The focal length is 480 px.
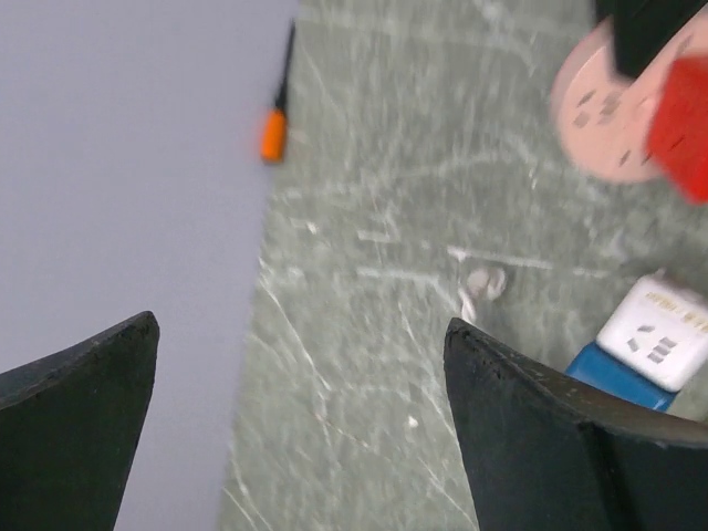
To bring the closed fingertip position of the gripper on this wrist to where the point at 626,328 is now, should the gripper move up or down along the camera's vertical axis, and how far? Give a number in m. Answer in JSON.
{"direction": "down", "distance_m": 0.024}

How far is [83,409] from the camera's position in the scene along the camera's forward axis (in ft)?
0.316

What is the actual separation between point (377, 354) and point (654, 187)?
0.294 metres

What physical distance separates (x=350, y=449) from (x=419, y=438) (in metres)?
0.093

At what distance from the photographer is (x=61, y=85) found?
421mm

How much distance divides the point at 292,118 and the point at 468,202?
0.904 ft

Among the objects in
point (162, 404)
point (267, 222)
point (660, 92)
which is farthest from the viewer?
point (267, 222)

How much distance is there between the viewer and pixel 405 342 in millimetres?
503

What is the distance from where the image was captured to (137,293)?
0.519 m

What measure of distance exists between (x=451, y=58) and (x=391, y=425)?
38.3 cm

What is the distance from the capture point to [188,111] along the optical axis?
529 millimetres

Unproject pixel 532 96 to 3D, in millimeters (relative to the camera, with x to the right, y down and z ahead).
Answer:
(159, -151, 439)

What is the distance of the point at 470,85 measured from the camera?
1.559 feet

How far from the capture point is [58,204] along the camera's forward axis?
438 mm

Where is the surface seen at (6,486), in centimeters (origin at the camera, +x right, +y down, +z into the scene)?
(-5.6, 3.5, 7.2)

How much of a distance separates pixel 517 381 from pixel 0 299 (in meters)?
0.476

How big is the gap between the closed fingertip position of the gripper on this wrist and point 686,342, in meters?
0.280

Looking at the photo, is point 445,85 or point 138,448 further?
point 138,448

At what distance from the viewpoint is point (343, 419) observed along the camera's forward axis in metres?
0.545

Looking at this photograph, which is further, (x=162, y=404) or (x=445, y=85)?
(x=162, y=404)

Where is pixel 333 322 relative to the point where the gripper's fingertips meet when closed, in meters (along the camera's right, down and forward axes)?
(-0.008, 0.049, 0.413)

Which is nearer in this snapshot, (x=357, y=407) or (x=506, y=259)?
(x=506, y=259)

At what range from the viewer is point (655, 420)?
0.078 metres

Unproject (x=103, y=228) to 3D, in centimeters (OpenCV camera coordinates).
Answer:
(-26.0, -3.8, 47.7)

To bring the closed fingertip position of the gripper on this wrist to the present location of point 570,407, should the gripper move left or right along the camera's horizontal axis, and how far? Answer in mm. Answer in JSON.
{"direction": "right", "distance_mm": 53}

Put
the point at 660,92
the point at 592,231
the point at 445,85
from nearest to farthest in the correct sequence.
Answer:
the point at 660,92 → the point at 592,231 → the point at 445,85

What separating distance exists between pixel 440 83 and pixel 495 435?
448mm
